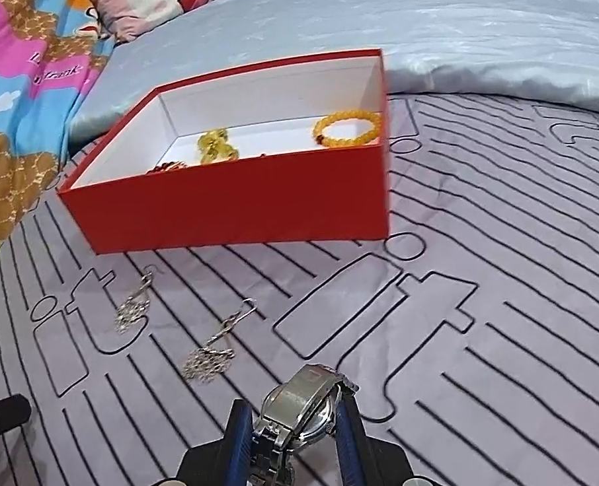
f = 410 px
(1) As seen in the photo, which lies farther from the camera: the red box near (240, 197) or the light blue pillow near (490, 21)?
Solution: The light blue pillow.
(2) Depth of the striped lilac cloth near (525, 395) from the viewer (cm)?
Solution: 15.9 centimeters.
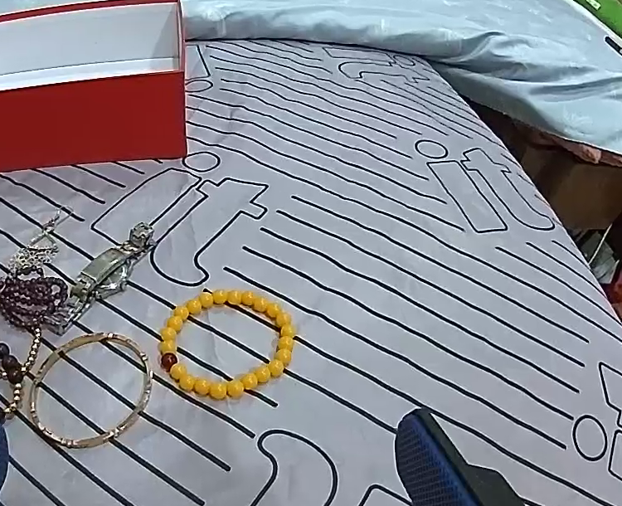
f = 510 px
(3) As seen in the photo, which lies farther from the camera: the surface at (80, 352) or the surface at (507, 502)?
Solution: The surface at (80, 352).
(4) Depth of the surface at (525, 4) from the viewer (cm)?
Solution: 78.8 centimeters.
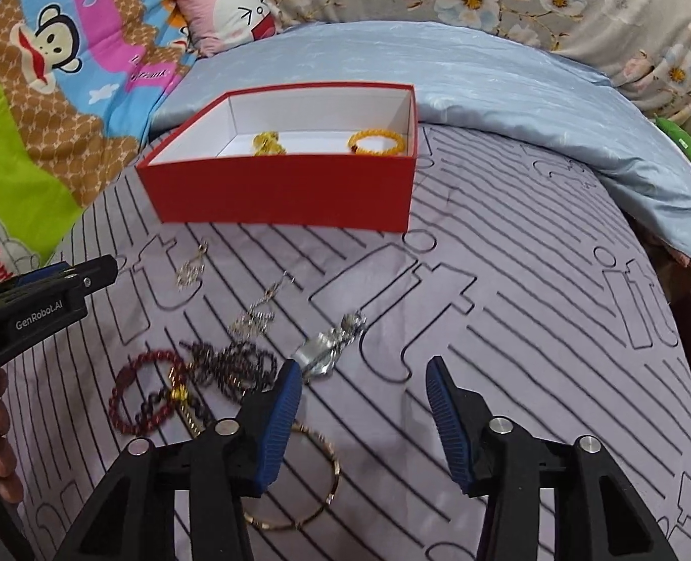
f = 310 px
(5) As seen in the photo, which lies farther from the camera: the surface at (516, 384) or the red box near (283, 192)?
Solution: The red box near (283, 192).
(6) Depth of the light blue quilt near (489, 111) from the viewer (cm)?
Solution: 32.7 centimeters.
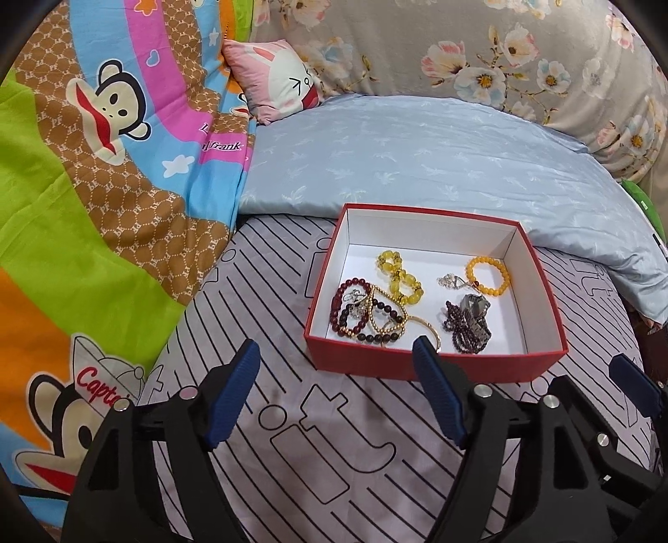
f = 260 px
(7) As seen in the photo, which lies farther from the camera: the pale blue pillow near (417, 159) or the small pink rabbit-face cushion near (275, 84)?
Solution: The small pink rabbit-face cushion.
(8) Depth of the surface at (178, 265) from the viewer (cm)?
Solution: 35.6 centimeters.
